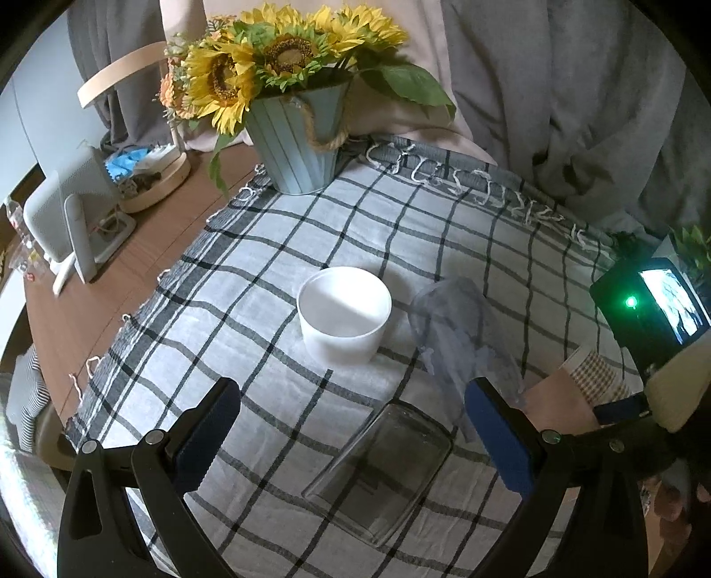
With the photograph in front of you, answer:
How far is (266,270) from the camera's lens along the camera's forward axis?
0.290m

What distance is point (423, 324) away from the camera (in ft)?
0.669

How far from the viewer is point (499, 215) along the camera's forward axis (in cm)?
34.5

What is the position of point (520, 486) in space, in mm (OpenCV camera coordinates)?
(50, 55, 56)

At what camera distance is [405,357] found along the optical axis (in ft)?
0.788

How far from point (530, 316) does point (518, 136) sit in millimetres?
243

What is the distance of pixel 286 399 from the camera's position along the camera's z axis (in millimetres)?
218

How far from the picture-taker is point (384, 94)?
0.989 feet

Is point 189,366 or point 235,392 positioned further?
point 189,366

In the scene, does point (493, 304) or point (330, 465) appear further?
point (493, 304)

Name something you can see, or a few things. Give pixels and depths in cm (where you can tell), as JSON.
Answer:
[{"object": "white bowl", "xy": [345, 311], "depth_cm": 19.5}, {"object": "paper cup", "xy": [596, 374]}, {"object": "wooden basket", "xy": [151, 178], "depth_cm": 37.0}, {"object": "clear glass", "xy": [382, 467]}, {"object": "tan cup", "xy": [556, 400], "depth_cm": 15.9}]

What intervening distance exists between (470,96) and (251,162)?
0.400 meters

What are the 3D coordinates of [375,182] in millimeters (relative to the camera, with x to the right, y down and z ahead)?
(34, -179, 381)

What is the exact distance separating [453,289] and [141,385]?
0.315 m

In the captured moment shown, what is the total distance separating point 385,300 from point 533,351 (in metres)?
0.180

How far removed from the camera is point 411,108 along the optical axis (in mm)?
326

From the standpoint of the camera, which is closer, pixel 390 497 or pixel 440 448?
pixel 390 497

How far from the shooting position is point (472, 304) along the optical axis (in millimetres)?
191
